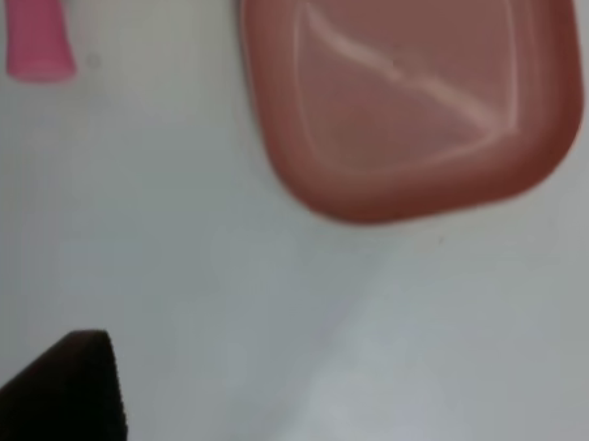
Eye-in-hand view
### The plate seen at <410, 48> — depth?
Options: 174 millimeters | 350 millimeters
350 millimeters

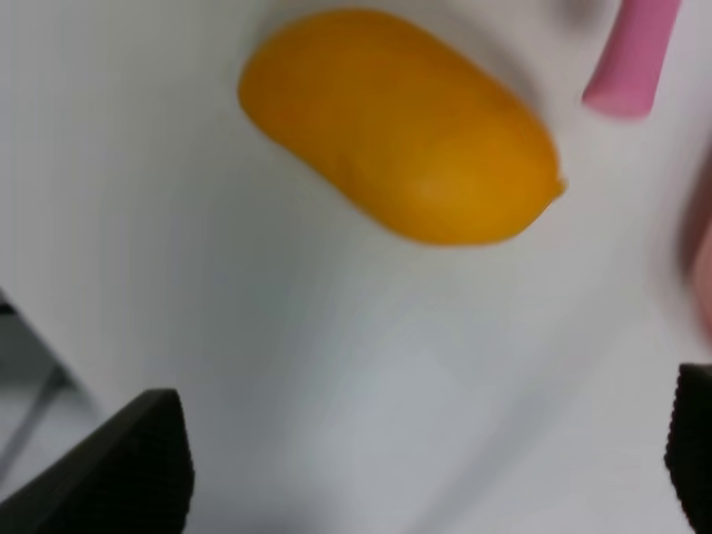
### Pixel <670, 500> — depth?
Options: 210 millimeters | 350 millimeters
350 millimeters

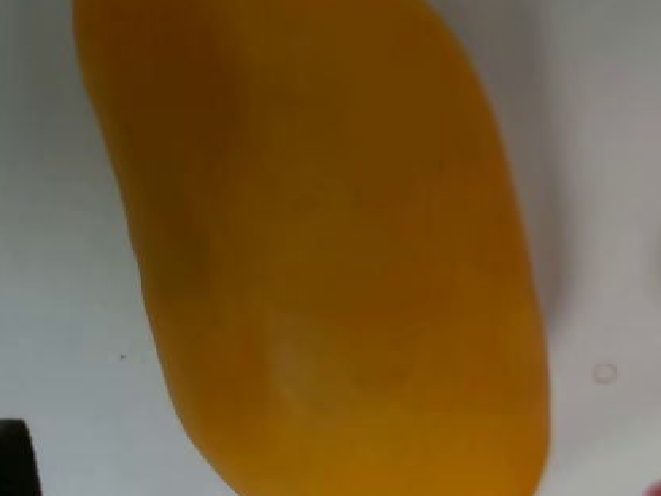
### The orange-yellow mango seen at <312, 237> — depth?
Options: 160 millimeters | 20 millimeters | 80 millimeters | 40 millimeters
160 millimeters

